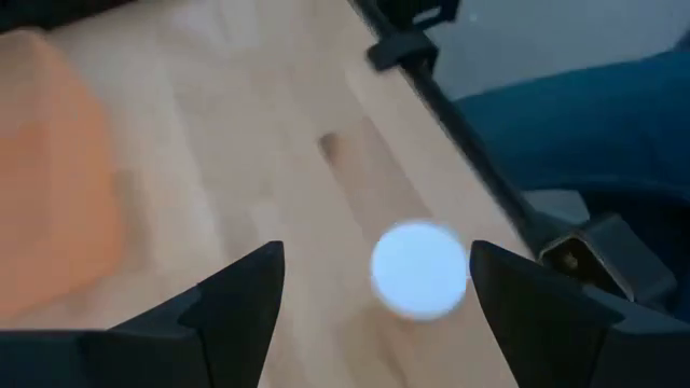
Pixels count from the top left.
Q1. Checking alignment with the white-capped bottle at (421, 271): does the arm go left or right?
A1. right

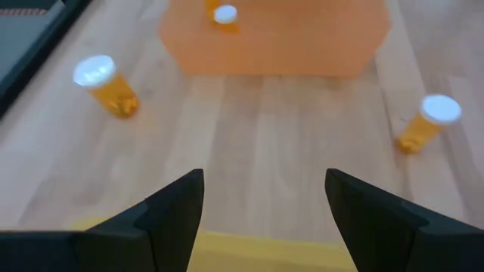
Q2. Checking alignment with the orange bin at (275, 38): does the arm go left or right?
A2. right

